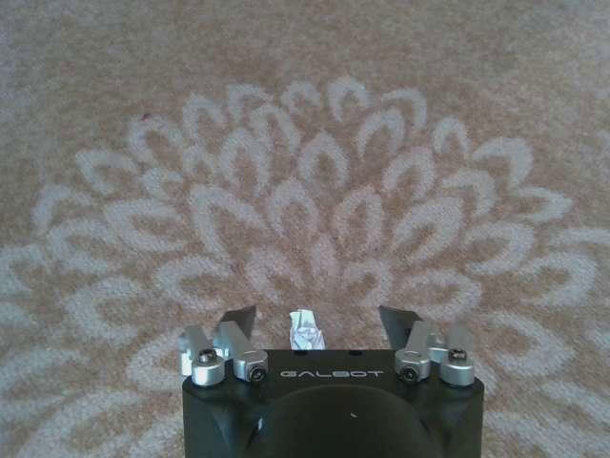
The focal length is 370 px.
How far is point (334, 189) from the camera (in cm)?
28.4
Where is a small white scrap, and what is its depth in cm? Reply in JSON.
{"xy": [307, 329], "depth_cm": 22.0}
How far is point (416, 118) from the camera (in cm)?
32.2
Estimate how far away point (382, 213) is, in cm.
27.6
